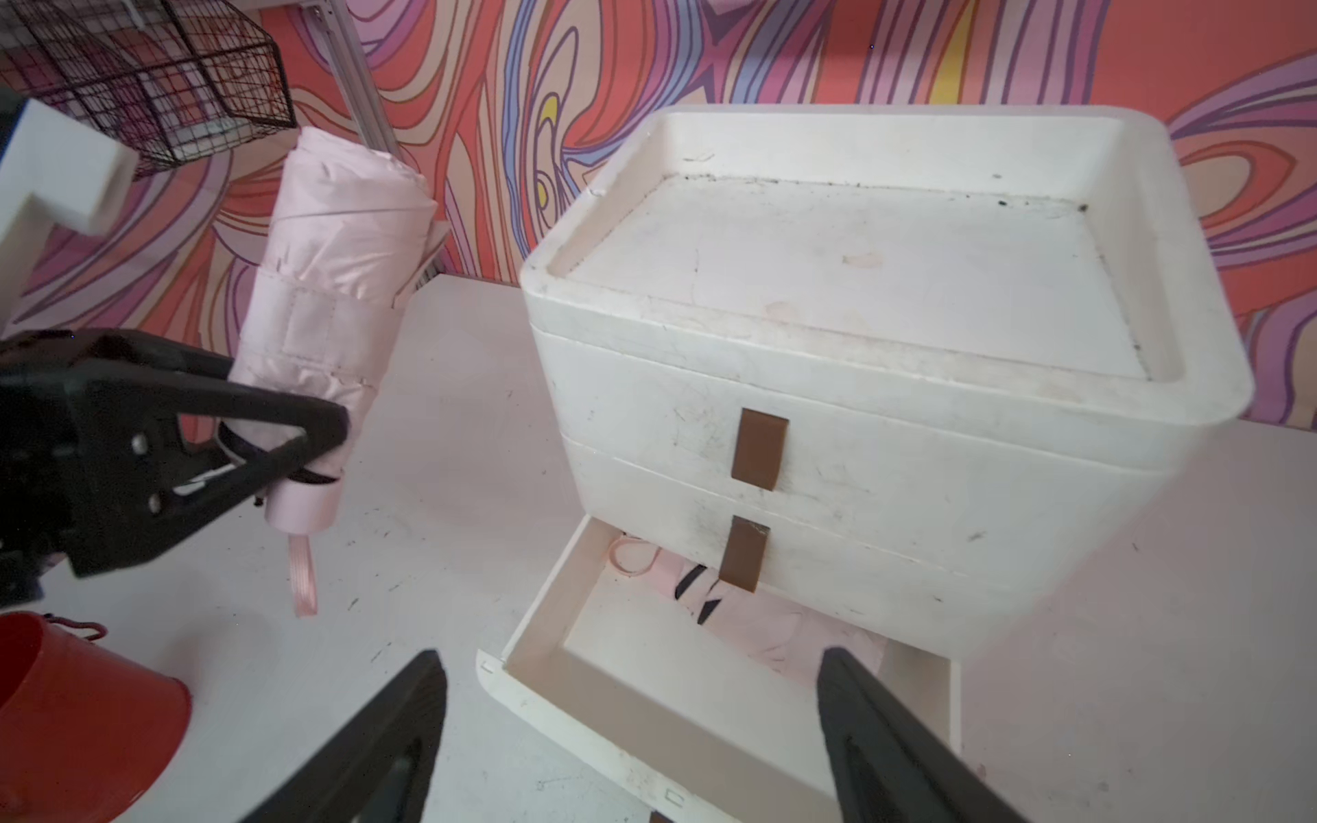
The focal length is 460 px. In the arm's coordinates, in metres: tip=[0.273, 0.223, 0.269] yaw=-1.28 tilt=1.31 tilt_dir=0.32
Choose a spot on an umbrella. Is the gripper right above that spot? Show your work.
Umbrella: at (327, 286)
Where the gripper would land: below the picture
Offset right in the picture ≈ -0.134 m
Offset up in the picture ≈ 0.143 m
Picture right, in the arm's axes = (cos(yaw), sin(yaw)) = (cos(-1.28), sin(-1.28)) = (0.287, -0.958)
Picture up, in the arm's axes = (-sin(yaw), cos(yaw)) = (0.958, 0.287)
Move = offset right * picture right + offset up * picture up = -0.134 * (0.287, -0.958) + 0.143 * (0.958, 0.287) = (0.099, 0.169) m
Goal = tip + move = (0.273, 0.223) + (0.099, 0.169) = (0.372, 0.392) m
Length of the move = sqrt(0.099^2 + 0.169^2) = 0.196 m
Lined up (within 0.02 m)? 0.196 >= 0.02, so no
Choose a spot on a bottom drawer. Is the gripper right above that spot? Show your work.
Bottom drawer: at (642, 721)
Where the gripper would land: below the picture
Offset right in the picture ≈ -0.020 m
Offset up in the picture ≈ 0.068 m
Picture right, in the arm's axes = (cos(yaw), sin(yaw)) = (cos(-1.28), sin(-1.28)) = (0.287, -0.958)
Picture up, in the arm's axes = (-sin(yaw), cos(yaw)) = (0.958, 0.287)
Move = offset right * picture right + offset up * picture up = -0.020 * (0.287, -0.958) + 0.068 * (0.958, 0.287) = (0.059, 0.039) m
Goal = tip + move = (0.273, 0.223) + (0.059, 0.039) = (0.332, 0.262) m
Length of the move = sqrt(0.059^2 + 0.039^2) = 0.071 m
Lined up (within 0.02 m)? 0.071 >= 0.02, so no
